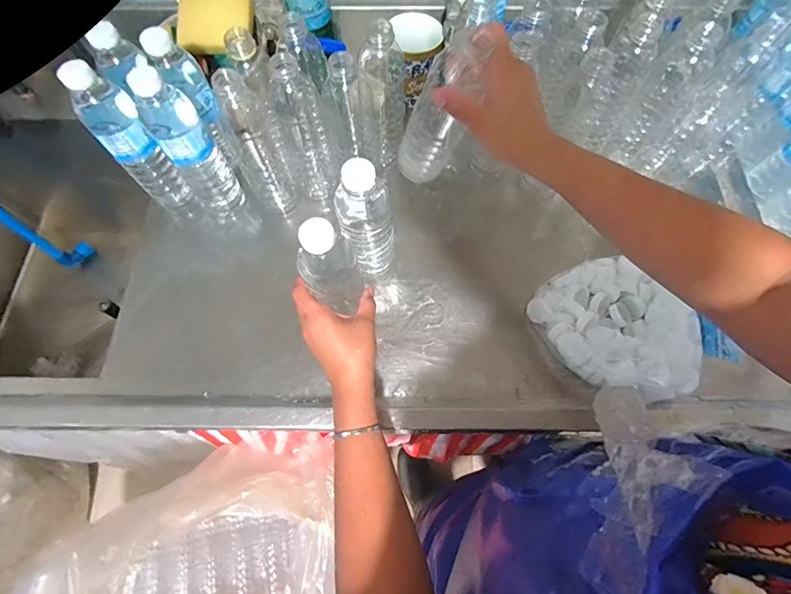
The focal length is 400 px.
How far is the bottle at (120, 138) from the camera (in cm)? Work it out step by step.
Opposite edges: (62, 63), (200, 212)
True size: about 25.4 cm
Apparent size = sqrt((200 - 62)^2 + (212 - 63)^2) = 203 px
Distance = focal length * true size / apparent size = 400 * 25.4 / 203 = 50.0 cm
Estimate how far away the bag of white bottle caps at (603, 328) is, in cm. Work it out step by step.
Opposite edges: (550, 278), (695, 388)
True size: about 22.7 cm
Apparent size = sqrt((695 - 550)^2 + (388 - 278)^2) = 182 px
Distance = focal length * true size / apparent size = 400 * 22.7 / 182 = 49.9 cm
